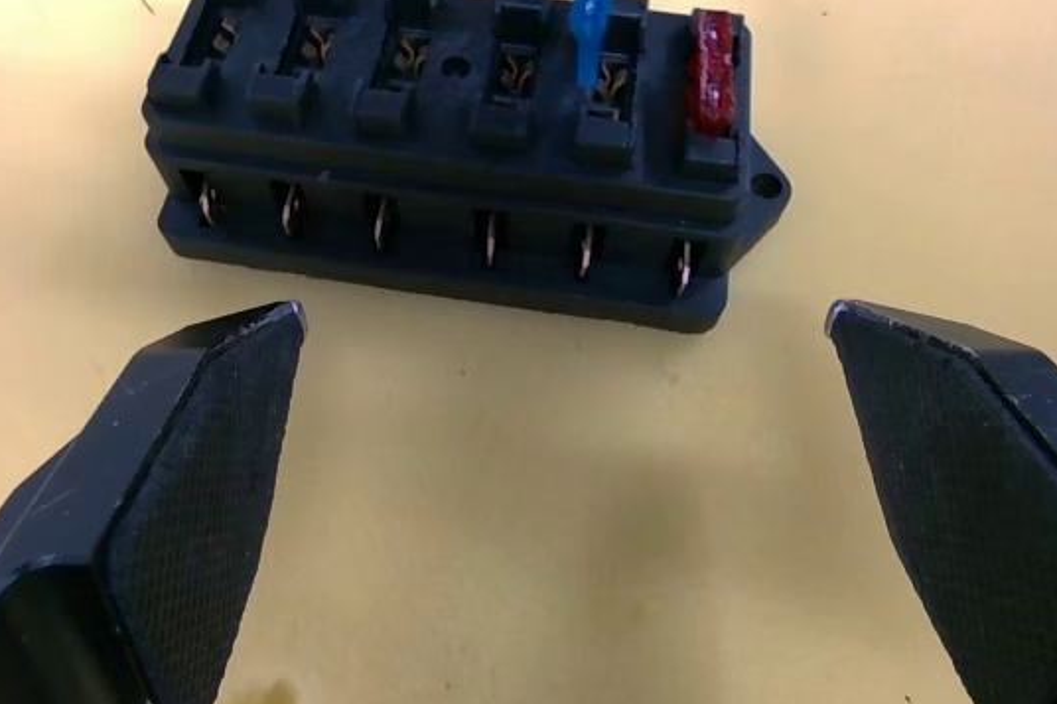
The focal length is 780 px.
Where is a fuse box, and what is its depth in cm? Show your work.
Location: (458, 172)
Endpoints: (149, 87), (790, 183)
Size in the image = sqrt((790 - 149)^2 + (183 - 87)^2) = 648 px
Actual size: about 10.3 cm
Distance from the camera = focal length * actual size / size in the image = 780 * 10.3 / 648 = 12.4 cm
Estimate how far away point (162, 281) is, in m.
0.133
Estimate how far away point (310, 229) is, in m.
0.127
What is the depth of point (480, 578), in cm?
10.8
